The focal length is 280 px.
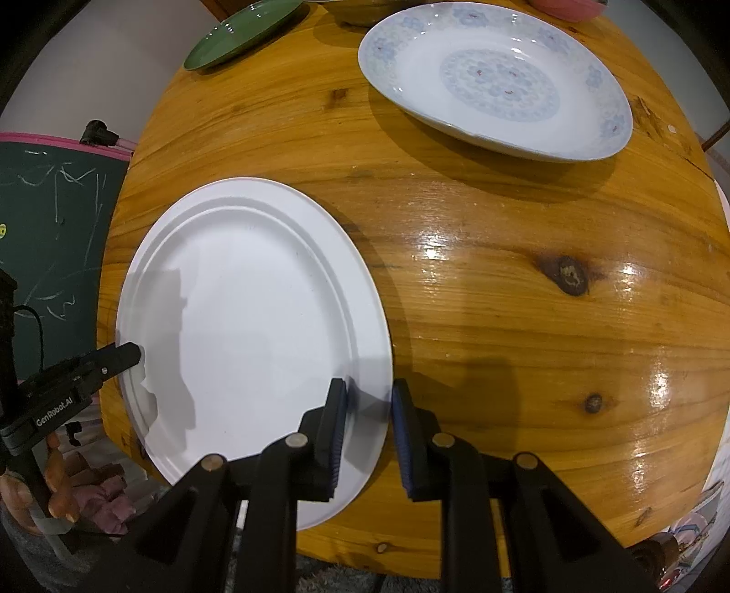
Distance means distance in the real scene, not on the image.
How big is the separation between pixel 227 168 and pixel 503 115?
0.19m

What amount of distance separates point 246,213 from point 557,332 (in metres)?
0.18

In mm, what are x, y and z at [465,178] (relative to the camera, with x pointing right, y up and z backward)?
(53, 72, -129)

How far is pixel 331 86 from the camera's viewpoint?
152 mm

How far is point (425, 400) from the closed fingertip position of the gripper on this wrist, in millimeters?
28

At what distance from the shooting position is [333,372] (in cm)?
13.4

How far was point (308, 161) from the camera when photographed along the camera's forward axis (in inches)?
5.94

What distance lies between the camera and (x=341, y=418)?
0.10 metres

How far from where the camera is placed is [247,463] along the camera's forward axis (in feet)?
0.23

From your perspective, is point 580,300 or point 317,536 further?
point 317,536

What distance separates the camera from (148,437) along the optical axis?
0.526 feet

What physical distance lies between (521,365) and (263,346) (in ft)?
0.44

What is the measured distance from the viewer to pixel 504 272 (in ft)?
0.41

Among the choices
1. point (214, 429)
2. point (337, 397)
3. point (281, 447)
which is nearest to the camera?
point (281, 447)

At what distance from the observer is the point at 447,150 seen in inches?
5.19

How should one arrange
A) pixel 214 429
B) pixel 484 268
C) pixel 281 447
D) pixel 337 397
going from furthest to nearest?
pixel 214 429 → pixel 484 268 → pixel 337 397 → pixel 281 447

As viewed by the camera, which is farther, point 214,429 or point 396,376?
point 214,429

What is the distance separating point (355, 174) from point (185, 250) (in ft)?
0.41

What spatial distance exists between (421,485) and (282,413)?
10.0cm

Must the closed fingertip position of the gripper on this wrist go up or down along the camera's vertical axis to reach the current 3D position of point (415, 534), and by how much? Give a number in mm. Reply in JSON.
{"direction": "down", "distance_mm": 93}

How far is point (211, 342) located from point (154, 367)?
74 mm

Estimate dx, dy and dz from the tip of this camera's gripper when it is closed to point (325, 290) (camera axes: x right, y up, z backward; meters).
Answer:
(-0.021, 0.047, -0.002)

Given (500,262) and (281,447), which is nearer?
(281,447)

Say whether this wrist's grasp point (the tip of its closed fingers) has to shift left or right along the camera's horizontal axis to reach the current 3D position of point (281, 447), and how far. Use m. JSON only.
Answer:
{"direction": "left", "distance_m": 0.026}

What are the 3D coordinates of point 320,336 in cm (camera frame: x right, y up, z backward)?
(-2.2, -1.1, -13.7)

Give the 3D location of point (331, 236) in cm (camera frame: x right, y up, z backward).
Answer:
(-1.6, 3.5, -12.3)

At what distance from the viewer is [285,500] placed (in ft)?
0.17
